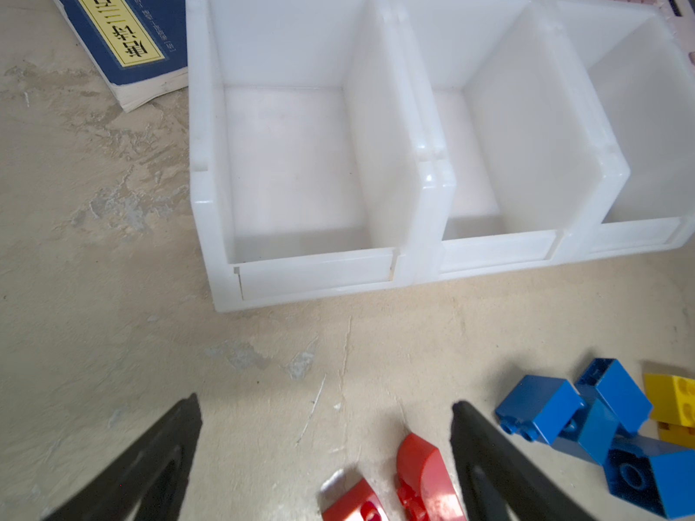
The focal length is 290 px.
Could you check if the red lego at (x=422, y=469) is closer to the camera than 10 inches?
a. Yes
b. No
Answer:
a
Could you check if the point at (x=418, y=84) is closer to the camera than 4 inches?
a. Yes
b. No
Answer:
b
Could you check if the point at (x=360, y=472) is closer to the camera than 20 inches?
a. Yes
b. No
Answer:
a
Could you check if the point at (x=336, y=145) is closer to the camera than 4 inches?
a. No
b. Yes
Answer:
a
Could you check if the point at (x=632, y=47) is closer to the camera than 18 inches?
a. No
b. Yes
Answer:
b
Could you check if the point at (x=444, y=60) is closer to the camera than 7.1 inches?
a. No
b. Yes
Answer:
a
